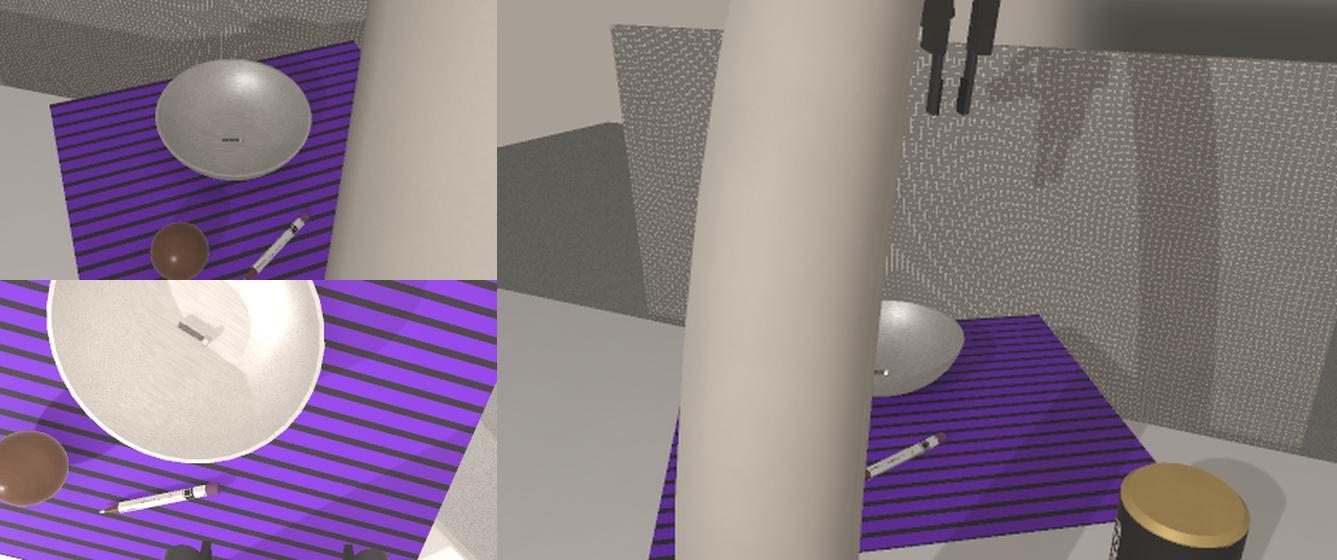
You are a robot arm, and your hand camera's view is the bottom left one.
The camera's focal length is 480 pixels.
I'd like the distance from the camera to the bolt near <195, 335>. ~35.0 cm.
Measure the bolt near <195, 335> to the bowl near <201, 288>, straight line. ~3.3 cm.
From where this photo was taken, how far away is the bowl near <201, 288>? ~34.2 cm.
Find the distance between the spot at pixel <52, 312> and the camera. ~31.6 cm.
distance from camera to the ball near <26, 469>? ~36.1 cm.
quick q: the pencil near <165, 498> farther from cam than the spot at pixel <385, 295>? Yes.
